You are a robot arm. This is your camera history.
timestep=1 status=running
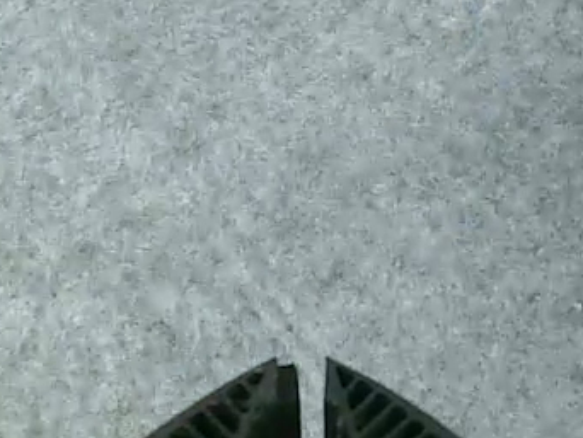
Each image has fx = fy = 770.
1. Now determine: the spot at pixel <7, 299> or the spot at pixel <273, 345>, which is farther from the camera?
The spot at pixel <7, 299>.
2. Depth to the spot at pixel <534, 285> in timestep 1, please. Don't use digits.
Two hundred thirty-five millimetres.
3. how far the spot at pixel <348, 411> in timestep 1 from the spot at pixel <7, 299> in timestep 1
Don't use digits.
Two hundred twenty-nine millimetres.
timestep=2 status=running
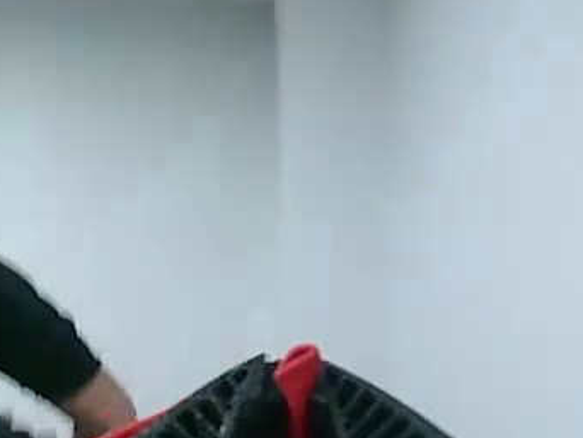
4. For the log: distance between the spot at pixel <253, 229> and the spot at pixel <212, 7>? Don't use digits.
Five hundred sixty-six millimetres.
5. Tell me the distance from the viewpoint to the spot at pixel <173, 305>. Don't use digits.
One thousand eight hundred sixteen millimetres.
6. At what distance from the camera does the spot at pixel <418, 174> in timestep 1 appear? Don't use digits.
Two hundred fifty-six millimetres.
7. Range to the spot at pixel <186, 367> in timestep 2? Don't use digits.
One thousand seven hundred eighty-six millimetres.
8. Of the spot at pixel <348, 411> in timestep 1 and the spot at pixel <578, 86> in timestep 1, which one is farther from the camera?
The spot at pixel <578, 86> in timestep 1.
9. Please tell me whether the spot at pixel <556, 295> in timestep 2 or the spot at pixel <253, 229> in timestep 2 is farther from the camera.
The spot at pixel <253, 229> in timestep 2.
